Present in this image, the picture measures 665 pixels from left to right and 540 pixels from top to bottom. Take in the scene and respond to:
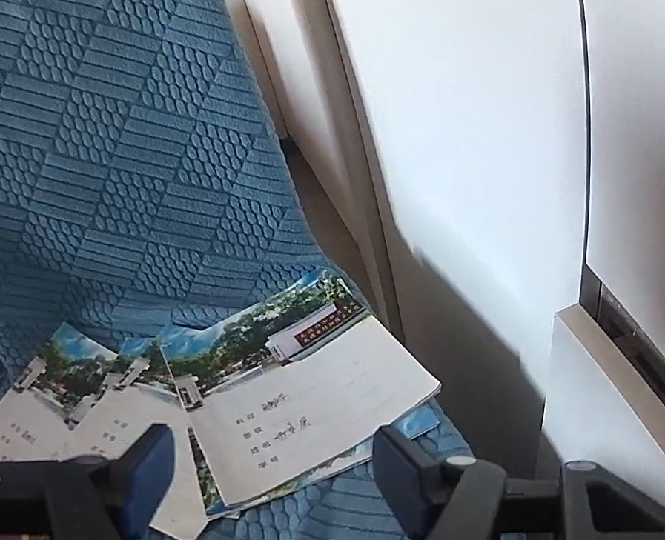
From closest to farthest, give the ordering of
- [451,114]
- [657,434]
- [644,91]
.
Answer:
[644,91]
[657,434]
[451,114]

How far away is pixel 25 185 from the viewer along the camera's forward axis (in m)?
0.422

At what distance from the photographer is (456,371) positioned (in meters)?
0.552

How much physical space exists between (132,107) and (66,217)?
0.374 feet

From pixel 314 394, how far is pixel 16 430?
28.7 cm

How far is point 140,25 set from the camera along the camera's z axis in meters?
0.401

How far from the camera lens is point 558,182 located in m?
0.263

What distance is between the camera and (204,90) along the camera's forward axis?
1.431ft

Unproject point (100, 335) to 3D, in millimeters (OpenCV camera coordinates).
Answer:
(-226, 62, 502)

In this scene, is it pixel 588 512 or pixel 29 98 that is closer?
pixel 588 512

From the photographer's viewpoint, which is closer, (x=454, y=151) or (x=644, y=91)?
(x=644, y=91)

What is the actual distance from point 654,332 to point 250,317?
336mm

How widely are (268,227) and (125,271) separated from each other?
139mm

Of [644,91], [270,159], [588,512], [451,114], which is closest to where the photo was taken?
[588,512]

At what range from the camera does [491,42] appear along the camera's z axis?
267 millimetres

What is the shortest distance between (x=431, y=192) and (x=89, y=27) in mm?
310

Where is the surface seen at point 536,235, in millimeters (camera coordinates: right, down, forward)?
(119, -21, 306)

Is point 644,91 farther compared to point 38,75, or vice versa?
point 38,75

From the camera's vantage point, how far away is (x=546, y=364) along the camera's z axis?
0.339 metres

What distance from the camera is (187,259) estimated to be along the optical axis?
0.493 meters

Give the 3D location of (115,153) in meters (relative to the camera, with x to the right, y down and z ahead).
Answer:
(-0.183, -0.102, 0.439)

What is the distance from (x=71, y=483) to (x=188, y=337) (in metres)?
0.417

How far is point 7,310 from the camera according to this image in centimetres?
46.0
